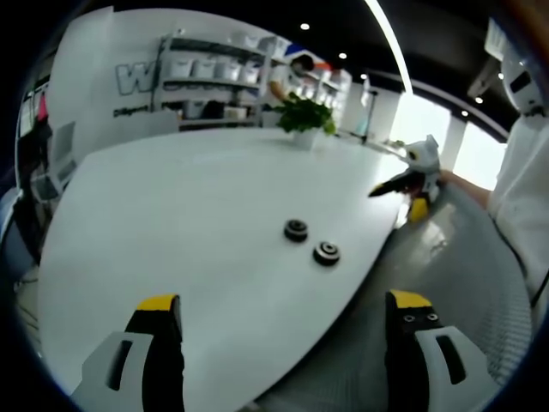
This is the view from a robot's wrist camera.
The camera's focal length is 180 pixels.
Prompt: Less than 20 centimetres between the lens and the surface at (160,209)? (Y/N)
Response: N

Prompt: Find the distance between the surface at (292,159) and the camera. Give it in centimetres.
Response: 72.3

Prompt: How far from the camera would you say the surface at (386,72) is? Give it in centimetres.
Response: 291.7

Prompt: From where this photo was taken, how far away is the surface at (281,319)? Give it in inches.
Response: 7.2

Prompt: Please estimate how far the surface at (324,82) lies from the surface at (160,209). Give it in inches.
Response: 157.7

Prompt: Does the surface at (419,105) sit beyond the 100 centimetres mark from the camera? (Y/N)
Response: Y

